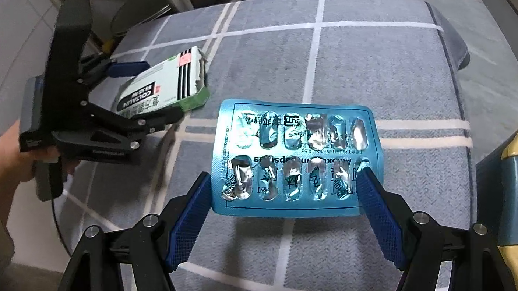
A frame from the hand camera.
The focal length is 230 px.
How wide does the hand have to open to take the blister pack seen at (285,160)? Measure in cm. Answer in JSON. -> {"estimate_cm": 6.3}
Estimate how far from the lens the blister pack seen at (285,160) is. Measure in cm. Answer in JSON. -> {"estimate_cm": 11.7}
